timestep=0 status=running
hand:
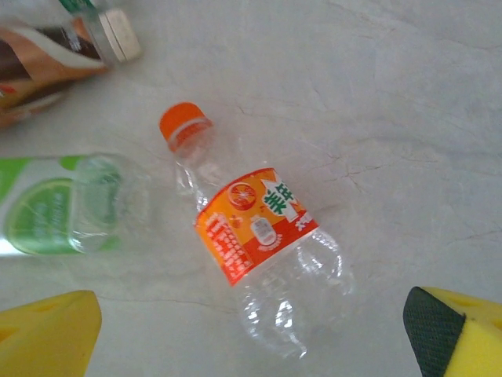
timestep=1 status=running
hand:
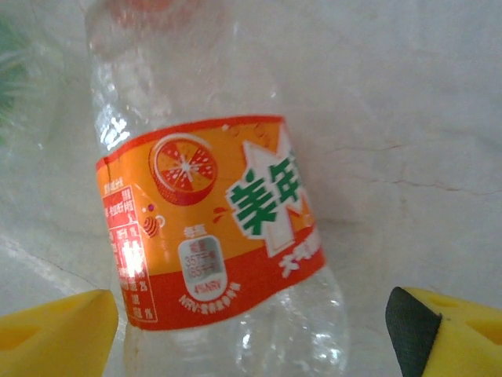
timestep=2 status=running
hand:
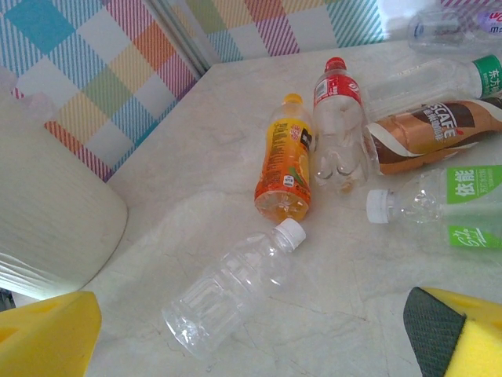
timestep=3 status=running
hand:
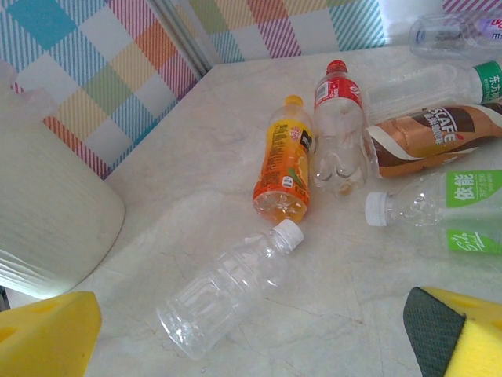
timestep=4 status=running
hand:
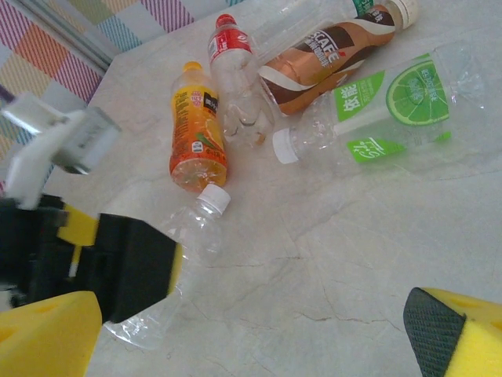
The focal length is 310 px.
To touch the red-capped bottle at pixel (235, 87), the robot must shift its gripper 1.7 cm left, 2.3 cm up and 29.0 cm forward.
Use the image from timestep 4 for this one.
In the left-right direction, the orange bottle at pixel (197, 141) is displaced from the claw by 5.5 cm left.
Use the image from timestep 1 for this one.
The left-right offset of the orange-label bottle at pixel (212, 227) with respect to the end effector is 0.9 cm left.
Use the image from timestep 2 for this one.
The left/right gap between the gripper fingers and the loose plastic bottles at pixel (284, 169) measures 3.9 cm right.
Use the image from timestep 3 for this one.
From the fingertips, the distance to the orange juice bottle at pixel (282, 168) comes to 26.4 cm.
